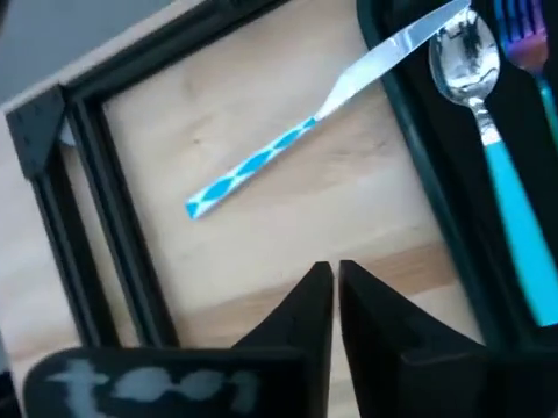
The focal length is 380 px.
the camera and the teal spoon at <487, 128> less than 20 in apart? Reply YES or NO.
YES
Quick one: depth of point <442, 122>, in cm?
approximately 23.7 cm
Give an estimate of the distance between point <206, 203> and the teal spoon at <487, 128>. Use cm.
approximately 20.7 cm
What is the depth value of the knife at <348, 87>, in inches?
approximately 10.5 in
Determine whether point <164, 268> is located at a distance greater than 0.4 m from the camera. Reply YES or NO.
NO
